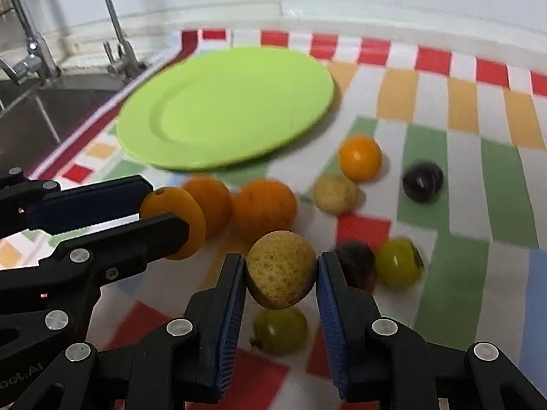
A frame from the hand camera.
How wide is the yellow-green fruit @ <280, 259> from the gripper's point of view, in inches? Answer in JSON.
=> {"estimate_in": 0.9}
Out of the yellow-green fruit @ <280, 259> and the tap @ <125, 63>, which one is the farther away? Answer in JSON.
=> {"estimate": "tap"}
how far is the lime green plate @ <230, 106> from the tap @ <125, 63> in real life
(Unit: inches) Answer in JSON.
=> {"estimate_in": 9.1}
